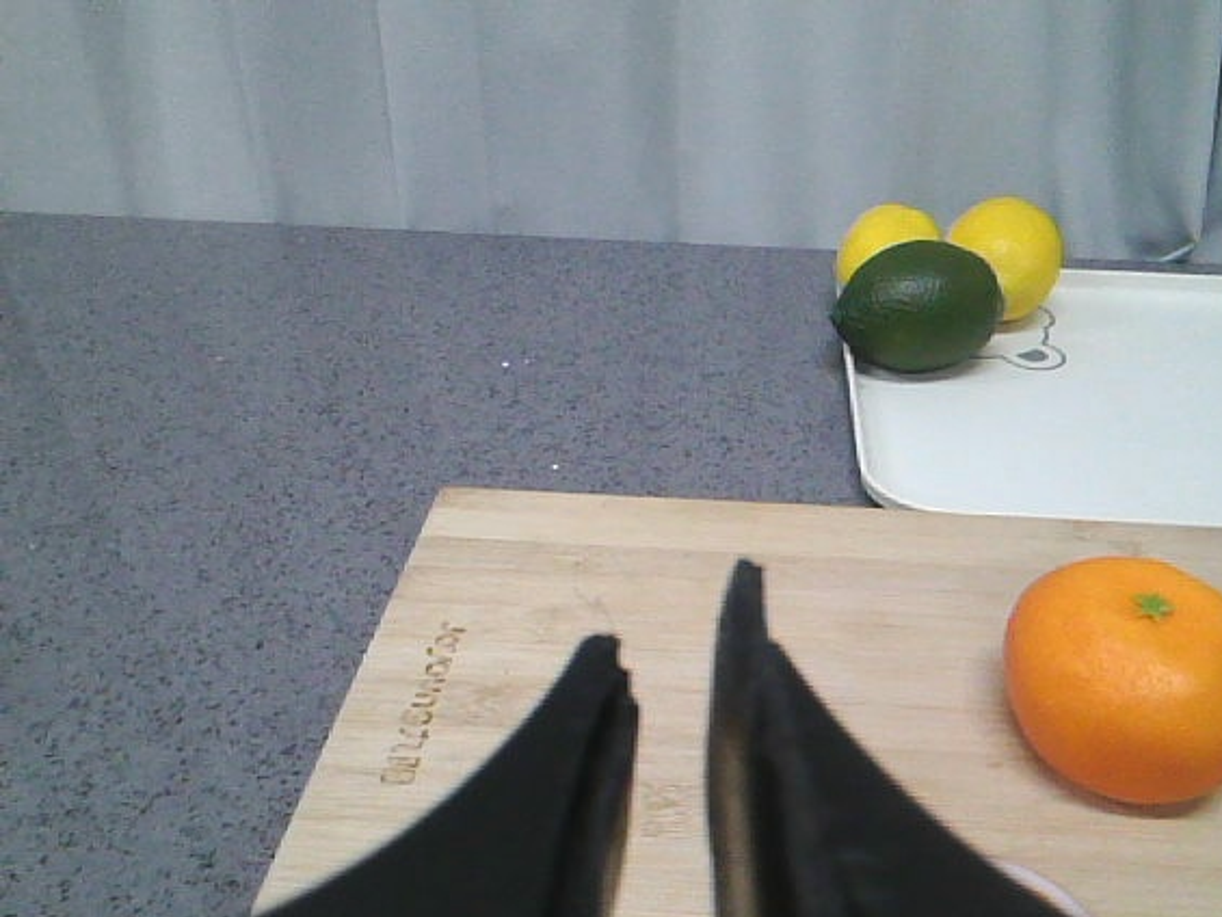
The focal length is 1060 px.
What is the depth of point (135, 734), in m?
0.35
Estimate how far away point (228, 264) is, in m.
0.67
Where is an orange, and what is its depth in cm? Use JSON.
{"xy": [1140, 675], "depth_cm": 29.5}
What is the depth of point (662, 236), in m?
0.72
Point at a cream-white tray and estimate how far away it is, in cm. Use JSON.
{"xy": [1156, 399], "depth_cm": 55.2}
